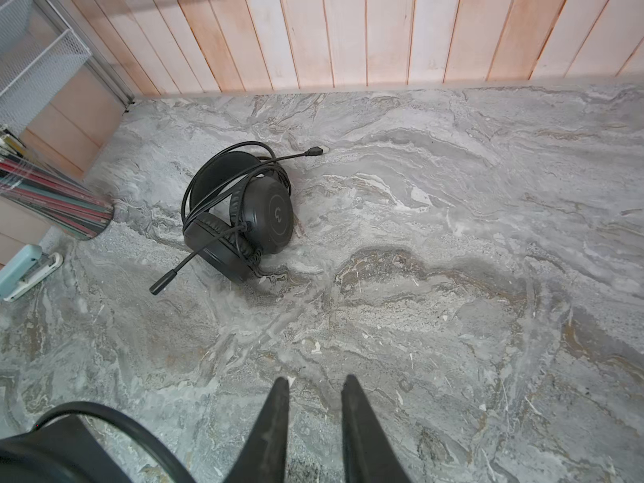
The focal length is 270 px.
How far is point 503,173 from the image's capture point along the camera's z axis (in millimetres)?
387

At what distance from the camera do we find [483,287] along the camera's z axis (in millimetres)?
329

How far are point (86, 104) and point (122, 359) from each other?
590mm

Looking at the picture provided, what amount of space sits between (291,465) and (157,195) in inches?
18.23

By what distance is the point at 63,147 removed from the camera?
583 millimetres

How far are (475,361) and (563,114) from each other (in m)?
0.373

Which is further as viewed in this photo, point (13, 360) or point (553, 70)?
point (553, 70)

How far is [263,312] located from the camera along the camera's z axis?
0.364 metres

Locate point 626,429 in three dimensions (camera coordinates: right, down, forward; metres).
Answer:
(0.275, 0.158, 0.257)

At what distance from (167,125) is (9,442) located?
0.605m

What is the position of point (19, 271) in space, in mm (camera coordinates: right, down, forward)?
(-503, 46, 433)

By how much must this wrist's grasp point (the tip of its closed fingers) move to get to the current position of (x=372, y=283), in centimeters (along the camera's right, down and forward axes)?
(6.9, 0.3, 25.9)

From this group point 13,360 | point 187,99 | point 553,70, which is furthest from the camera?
point 187,99

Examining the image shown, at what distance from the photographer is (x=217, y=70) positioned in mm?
589

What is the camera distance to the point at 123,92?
0.681 m

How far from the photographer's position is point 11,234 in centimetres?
53.5

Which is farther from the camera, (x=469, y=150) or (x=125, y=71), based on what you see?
(x=125, y=71)

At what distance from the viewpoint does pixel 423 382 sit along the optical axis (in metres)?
0.299

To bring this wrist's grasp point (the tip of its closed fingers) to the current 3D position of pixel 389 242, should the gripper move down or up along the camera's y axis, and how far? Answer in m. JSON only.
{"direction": "up", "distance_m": 0.048}

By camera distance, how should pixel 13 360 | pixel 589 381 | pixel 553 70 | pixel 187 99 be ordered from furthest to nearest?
pixel 187 99 → pixel 553 70 → pixel 13 360 → pixel 589 381

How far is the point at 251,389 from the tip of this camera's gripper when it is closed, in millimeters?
272

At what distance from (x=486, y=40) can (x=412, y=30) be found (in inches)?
4.70

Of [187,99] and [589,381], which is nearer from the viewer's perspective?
[589,381]

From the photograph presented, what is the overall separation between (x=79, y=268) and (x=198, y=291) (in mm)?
248

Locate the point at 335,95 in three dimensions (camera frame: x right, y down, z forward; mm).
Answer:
(26, -267, 522)

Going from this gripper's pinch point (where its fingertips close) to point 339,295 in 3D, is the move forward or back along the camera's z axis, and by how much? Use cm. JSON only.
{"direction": "forward", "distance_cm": 26.0}

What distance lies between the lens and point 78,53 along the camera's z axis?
1.634ft
